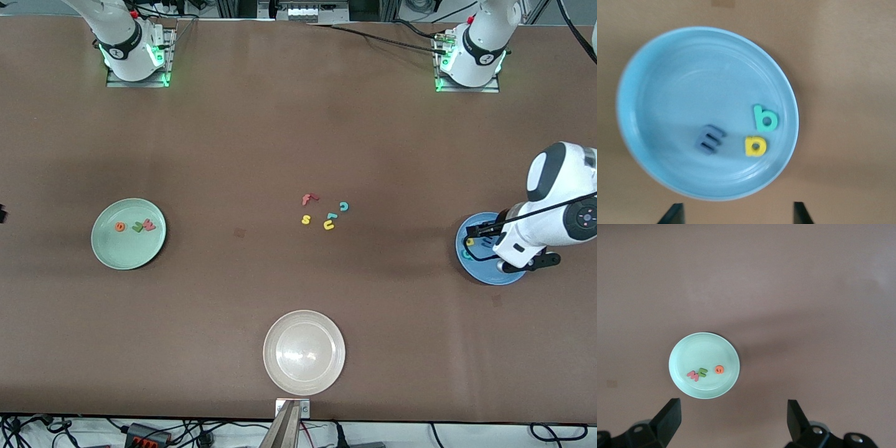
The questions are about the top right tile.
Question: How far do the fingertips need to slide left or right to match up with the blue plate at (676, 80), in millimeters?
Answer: 74mm to the left, more or less.

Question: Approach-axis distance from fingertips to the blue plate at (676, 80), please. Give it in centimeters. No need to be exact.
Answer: Close to 7cm.

